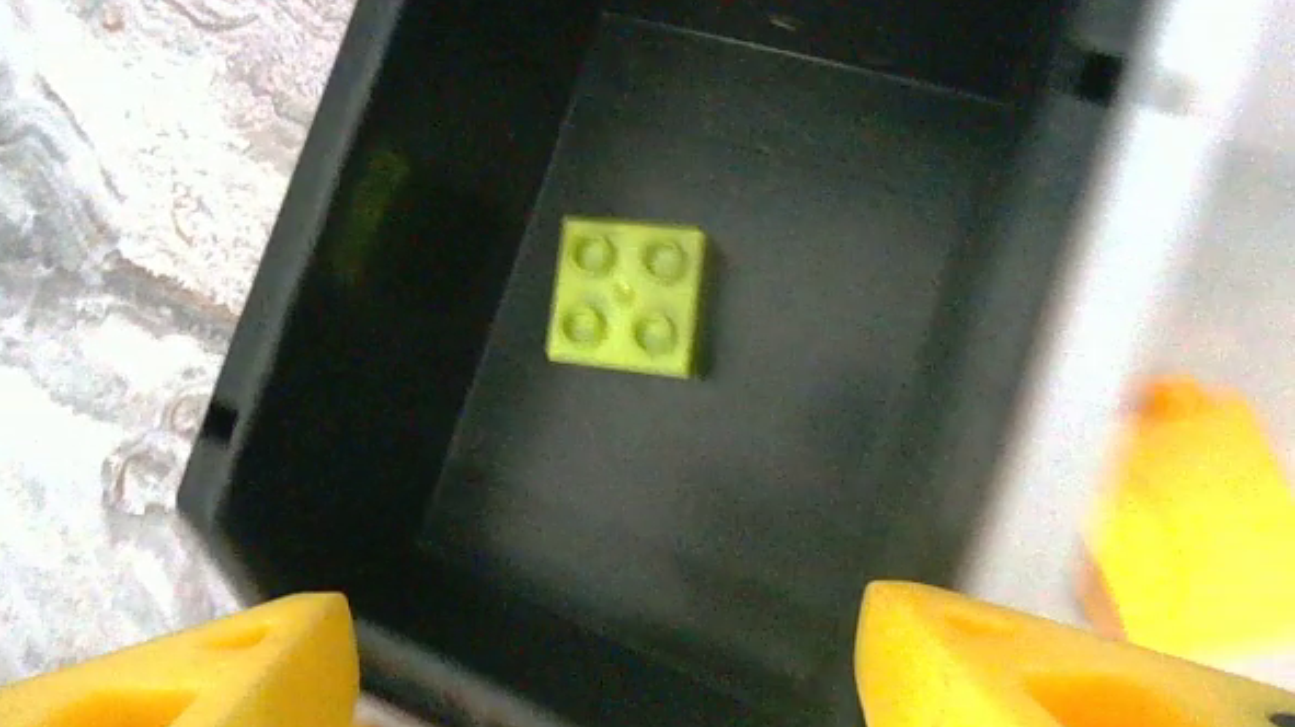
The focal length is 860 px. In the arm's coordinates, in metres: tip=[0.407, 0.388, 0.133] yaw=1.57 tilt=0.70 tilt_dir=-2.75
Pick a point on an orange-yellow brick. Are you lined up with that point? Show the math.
Orange-yellow brick: pixel (1186, 502)
Going straight down, the gripper lands at: (749, 548)
Error right in the picture ~ 0.077 m
Error up in the picture ~ 0.011 m
Picture right, in the arm's axes = (cos(yaw), sin(yaw)) = (cos(1.57), sin(1.57)) = (0.001, 1.000)
Picture up, in the arm's axes = (-sin(yaw), cos(yaw)) = (-1.000, 0.001)
Move = error right * picture right + error up * picture up = 0.077 * (0.001, 1.000) + 0.011 * (-1.000, 0.001) = (-0.011, 0.077) m
New position = tip + move = (0.407, 0.388) + (-0.011, 0.077) = (0.396, 0.465) m
Distance to move = sqrt((-0.011)**2 + 0.077**2) = 0.078 m
Lined up (within 0.02 m)? 0.078 >= 0.02, so no
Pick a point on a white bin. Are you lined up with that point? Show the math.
White bin: pixel (1230, 64)
Going straight down, the gripper lands at: (749, 548)
Error right in the picture ~ 0.076 m
Error up in the picture ~ 0.067 m
Picture right, in the arm's axes = (cos(yaw), sin(yaw)) = (cos(1.57), sin(1.57)) = (0.001, 1.000)
Picture up, in the arm's axes = (-sin(yaw), cos(yaw)) = (-1.000, 0.001)
Move = error right * picture right + error up * picture up = 0.076 * (0.001, 1.000) + 0.067 * (-1.000, 0.001) = (-0.067, 0.076) m
New position = tip + move = (0.407, 0.388) + (-0.067, 0.076) = (0.340, 0.464) m
Distance to move = sqrt((-0.067)**2 + 0.076**2) = 0.101 m
Lined up (within 0.02 m)? 0.101 >= 0.02, so no
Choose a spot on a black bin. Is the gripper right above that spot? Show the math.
Black bin: pixel (331, 327)
Going straight down, the gripper lands at: (749, 548)
Error right in the picture ~ -0.064 m
Error up in the picture ~ 0.044 m
Picture right, in the arm's axes = (cos(yaw), sin(yaw)) = (cos(1.57), sin(1.57)) = (0.001, 1.000)
Picture up, in the arm's axes = (-sin(yaw), cos(yaw)) = (-1.000, 0.001)
Move = error right * picture right + error up * picture up = -0.064 * (0.001, 1.000) + 0.044 * (-1.000, 0.001) = (-0.044, -0.064) m
New position = tip + move = (0.407, 0.388) + (-0.044, -0.064) = (0.363, 0.324) m
Distance to move = sqrt((-0.044)**2 + (-0.064)**2) = 0.078 m
Lined up (within 0.02 m)? 0.078 >= 0.02, so no
